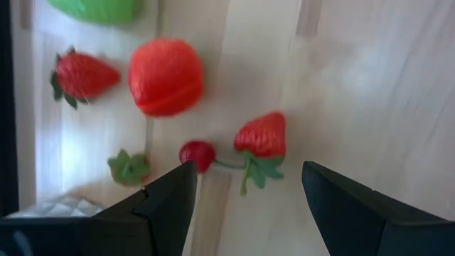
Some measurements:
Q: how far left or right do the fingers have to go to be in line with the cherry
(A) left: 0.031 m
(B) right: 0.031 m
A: (A) left: 0.031 m
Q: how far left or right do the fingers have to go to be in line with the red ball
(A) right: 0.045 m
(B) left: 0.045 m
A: (B) left: 0.045 m
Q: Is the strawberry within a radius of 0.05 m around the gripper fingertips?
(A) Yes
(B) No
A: (A) Yes
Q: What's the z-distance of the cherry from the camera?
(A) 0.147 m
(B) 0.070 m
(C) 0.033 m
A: (A) 0.147 m
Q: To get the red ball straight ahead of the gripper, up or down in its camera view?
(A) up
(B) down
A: (A) up
